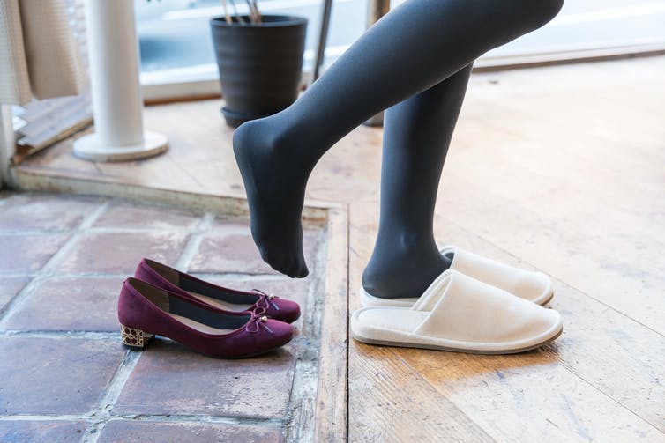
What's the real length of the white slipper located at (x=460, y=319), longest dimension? 0.26m
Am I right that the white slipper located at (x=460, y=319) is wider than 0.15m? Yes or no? No
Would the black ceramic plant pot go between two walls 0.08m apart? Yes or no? No
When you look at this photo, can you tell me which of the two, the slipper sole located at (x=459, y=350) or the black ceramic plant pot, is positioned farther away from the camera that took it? The black ceramic plant pot
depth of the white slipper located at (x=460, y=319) 1.31m
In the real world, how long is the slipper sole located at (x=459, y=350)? 0.26m
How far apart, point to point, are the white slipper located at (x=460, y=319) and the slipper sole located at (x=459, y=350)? 0.04m
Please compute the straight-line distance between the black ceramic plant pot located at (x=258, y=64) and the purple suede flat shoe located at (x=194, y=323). 1.01m
